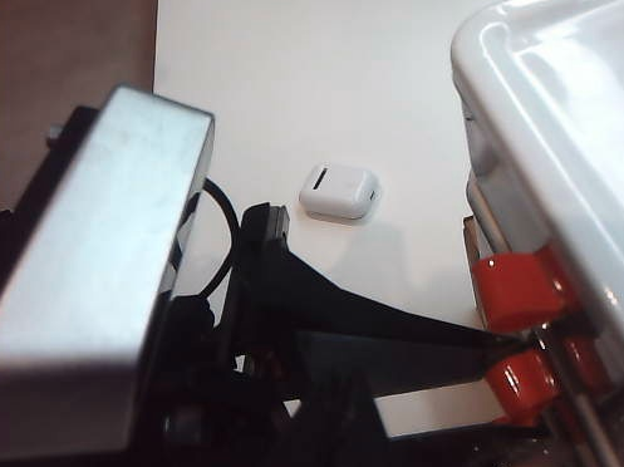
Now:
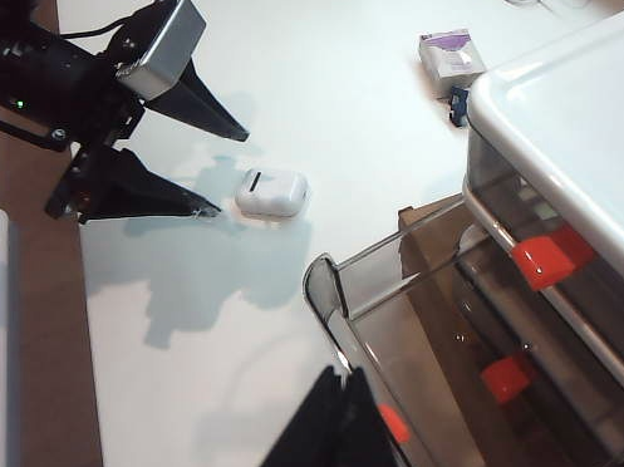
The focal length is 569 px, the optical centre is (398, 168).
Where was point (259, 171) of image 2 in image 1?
[326, 167]
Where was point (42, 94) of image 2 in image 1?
moved
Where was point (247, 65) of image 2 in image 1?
[330, 54]
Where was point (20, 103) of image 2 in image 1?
moved
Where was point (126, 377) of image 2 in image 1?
hidden
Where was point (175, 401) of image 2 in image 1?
hidden
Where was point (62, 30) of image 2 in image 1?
[159, 23]
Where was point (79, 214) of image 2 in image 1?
hidden
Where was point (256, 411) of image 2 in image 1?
hidden
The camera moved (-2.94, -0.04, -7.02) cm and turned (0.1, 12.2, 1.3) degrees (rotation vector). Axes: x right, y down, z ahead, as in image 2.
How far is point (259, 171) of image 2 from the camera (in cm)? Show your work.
In image 1: (326, 167)
Lens distortion: small
Without the rotation = (326, 167) rotated by (-0.1, -12.2, -1.3) degrees = (198, 171)
Shift in x = 198 − 259 = -61 px
Pixels from centre = 198 − 398 = -200 px
Depth = (focal length × move right − pixels from centre × move ahead) ÷ shift = (569 × (-2.94) − (-200) × (-7.02)) ÷ (-61) = (-1672.86 − 1404) ÷ (-61) = -3076.86 ÷ (-61) = 50.4 cm
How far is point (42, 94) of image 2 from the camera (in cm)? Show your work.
In image 1: it moved, so can't triangulate
Depth ≈ 34.0 cm
